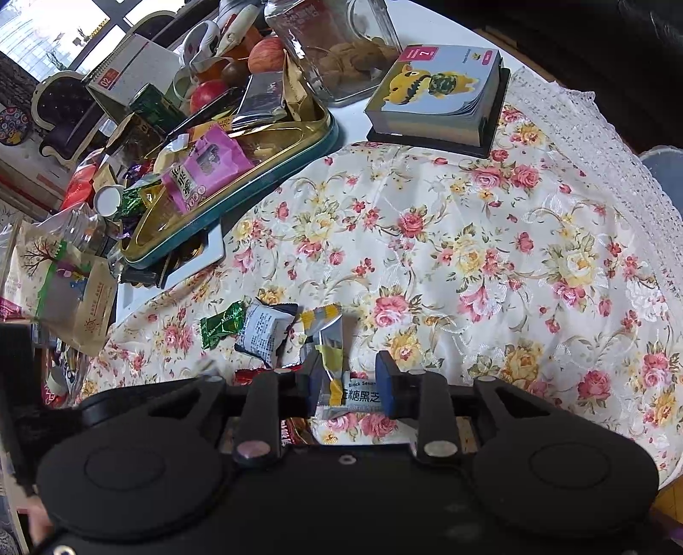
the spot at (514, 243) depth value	21 cm
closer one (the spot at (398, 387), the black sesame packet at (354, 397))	The spot at (398, 387)
